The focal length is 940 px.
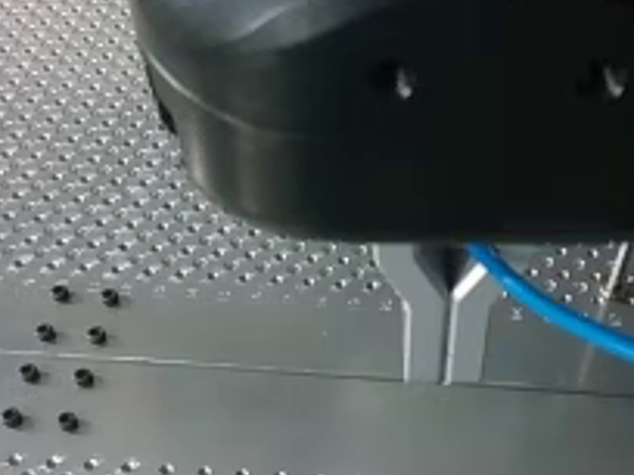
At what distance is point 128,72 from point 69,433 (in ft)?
1.07

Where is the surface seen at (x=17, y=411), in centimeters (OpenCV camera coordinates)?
(-16.3, 9.5, 52.2)

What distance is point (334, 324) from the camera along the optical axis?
0.56m

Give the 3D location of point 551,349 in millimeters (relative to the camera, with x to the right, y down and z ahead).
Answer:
(138, 65, 544)

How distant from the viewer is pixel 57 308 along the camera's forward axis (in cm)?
57.6

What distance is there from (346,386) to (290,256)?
4.28 inches

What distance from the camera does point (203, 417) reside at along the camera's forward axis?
1.699 feet

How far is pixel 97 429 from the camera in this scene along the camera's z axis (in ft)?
1.69

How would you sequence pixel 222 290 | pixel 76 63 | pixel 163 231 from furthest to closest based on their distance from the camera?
pixel 76 63
pixel 163 231
pixel 222 290

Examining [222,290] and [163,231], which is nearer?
[222,290]

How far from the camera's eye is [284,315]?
0.57 metres

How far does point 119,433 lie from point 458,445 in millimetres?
183

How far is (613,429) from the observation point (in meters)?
0.51

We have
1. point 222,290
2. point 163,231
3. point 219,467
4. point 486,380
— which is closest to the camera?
point 219,467

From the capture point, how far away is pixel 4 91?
28.70 inches

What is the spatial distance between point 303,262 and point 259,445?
0.450ft

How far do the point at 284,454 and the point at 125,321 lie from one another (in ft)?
0.44

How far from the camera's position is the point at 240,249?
23.93 inches

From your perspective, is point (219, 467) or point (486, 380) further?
point (486, 380)

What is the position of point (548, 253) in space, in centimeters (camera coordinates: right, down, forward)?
(14.9, 1.0, 60.0)

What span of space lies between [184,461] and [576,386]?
0.22 meters

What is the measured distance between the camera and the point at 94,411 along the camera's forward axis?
0.52 metres

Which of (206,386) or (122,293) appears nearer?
(206,386)
